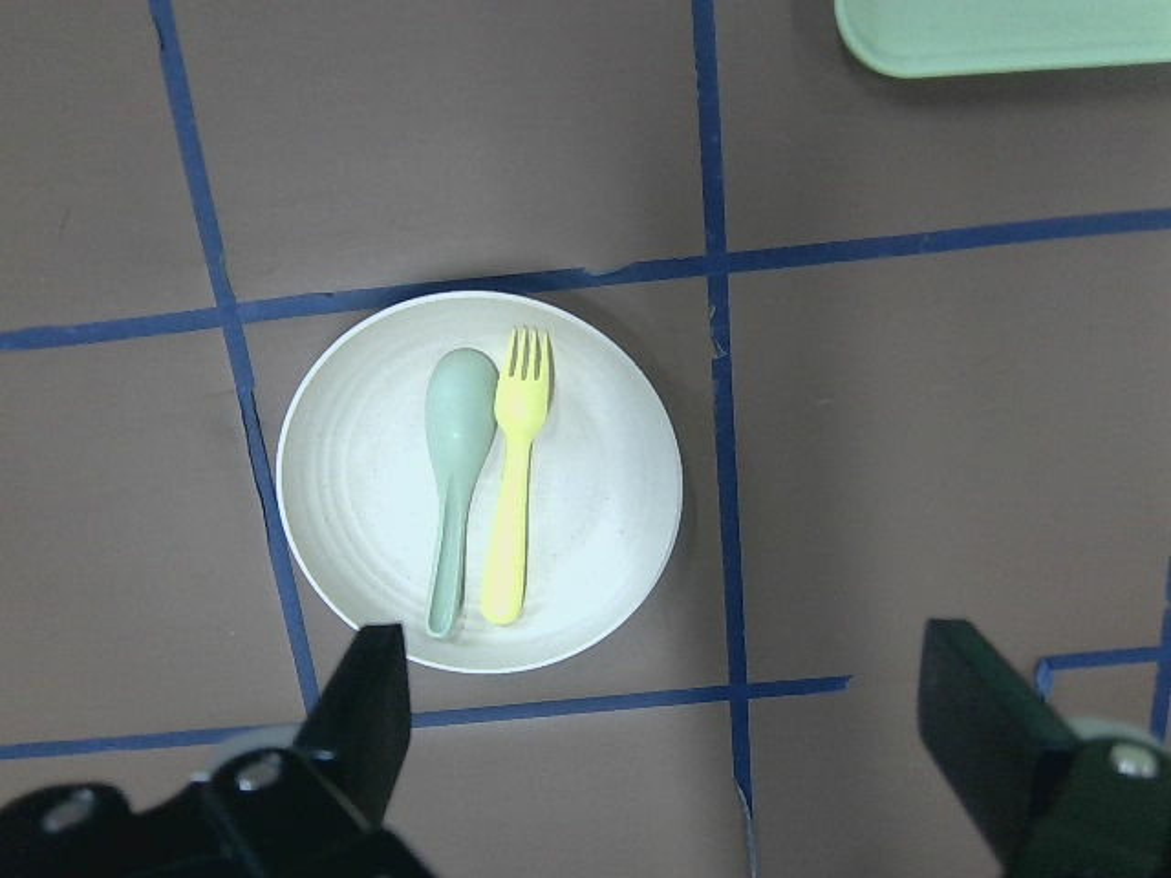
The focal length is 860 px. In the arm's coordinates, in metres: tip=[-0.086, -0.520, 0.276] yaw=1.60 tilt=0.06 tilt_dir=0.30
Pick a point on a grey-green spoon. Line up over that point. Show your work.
Grey-green spoon: at (461, 392)
Going straight down, the gripper lands at: (626, 374)
Error right in the image: about -0.080 m
Error up in the image: about -0.009 m
Image right, in the arm's axes = (cos(yaw), sin(yaw)) = (cos(1.60), sin(1.60)) = (-0.029, 1.000)
Image up, in the arm's axes = (-sin(yaw), cos(yaw)) = (-1.000, -0.029)
Move = error right * image right + error up * image up = -0.080 * (-0.029, 1.000) + (-0.009) * (-1.000, -0.029) = (0.011, -0.080) m
Target = tip + move = (-0.086, -0.520) + (0.011, -0.080) = (-0.075, -0.600) m
Length of the move = sqrt(0.011^2 + (-0.080)^2) = 0.081 m
Lined up already (within 0.02 m)? 0.081 >= 0.02, so no
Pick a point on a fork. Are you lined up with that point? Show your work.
Fork: at (522, 388)
Going straight down, the gripper lands at: (626, 374)
Error right in the image: about -0.050 m
Error up in the image: about -0.007 m
Image right, in the arm's axes = (cos(yaw), sin(yaw)) = (cos(1.60), sin(1.60)) = (-0.029, 1.000)
Image up, in the arm's axes = (-sin(yaw), cos(yaw)) = (-1.000, -0.029)
Move = error right * image right + error up * image up = -0.050 * (-0.029, 1.000) + (-0.007) * (-1.000, -0.029) = (0.008, -0.050) m
Target = tip + move = (-0.086, -0.520) + (0.008, -0.050) = (-0.078, -0.570) m
Length of the move = sqrt(0.008^2 + (-0.050)^2) = 0.051 m
Lined up (within 0.02 m)? 0.051 >= 0.02, so no
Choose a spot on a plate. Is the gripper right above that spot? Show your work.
Plate: at (355, 485)
Going straight down, the gripper lands at: (626, 374)
Error right in the image: about -0.143 m
Error up in the image: about -0.061 m
Image right, in the arm's axes = (cos(yaw), sin(yaw)) = (cos(1.60), sin(1.60)) = (-0.029, 1.000)
Image up, in the arm's axes = (-sin(yaw), cos(yaw)) = (-1.000, -0.029)
Move = error right * image right + error up * image up = -0.143 * (-0.029, 1.000) + (-0.061) * (-1.000, -0.029) = (0.065, -0.141) m
Target = tip + move = (-0.086, -0.520) + (0.065, -0.141) = (-0.021, -0.661) m
Length of the move = sqrt(0.065^2 + (-0.141)^2) = 0.155 m
Lined up (within 0.02 m)? 0.155 >= 0.02, so no
